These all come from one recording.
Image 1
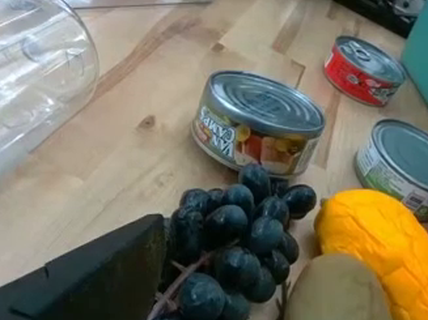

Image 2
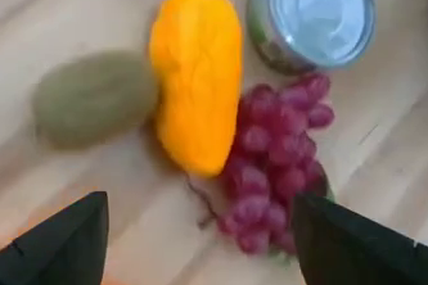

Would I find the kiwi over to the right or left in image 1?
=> right
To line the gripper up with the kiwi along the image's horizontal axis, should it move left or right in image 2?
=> left
